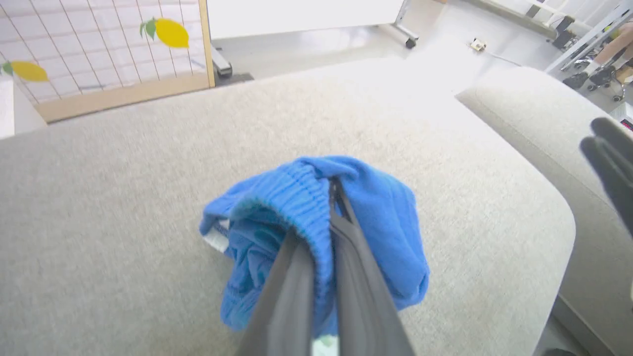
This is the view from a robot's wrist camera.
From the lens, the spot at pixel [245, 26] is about 92.1 centimeters away.
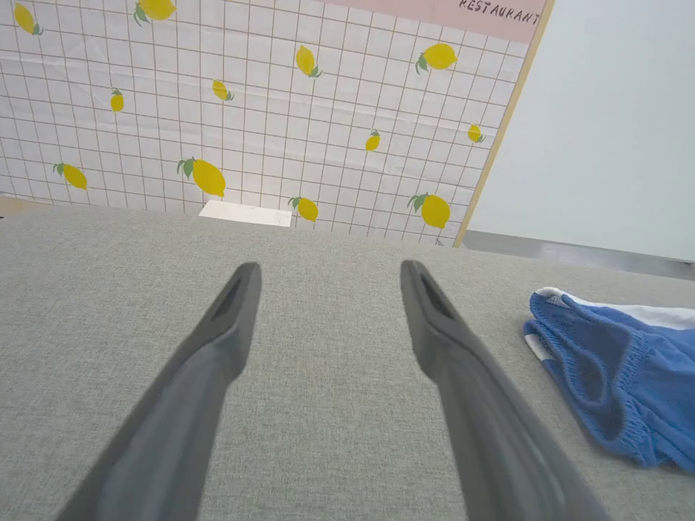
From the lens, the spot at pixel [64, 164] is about 80.2 centimeters away.
